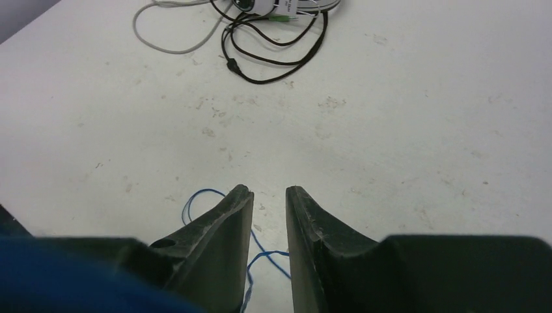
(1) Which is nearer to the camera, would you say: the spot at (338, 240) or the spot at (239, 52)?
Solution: spot at (338, 240)
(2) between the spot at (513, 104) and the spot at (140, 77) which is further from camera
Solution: spot at (140, 77)
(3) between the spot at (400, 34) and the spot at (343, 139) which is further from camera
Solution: spot at (400, 34)
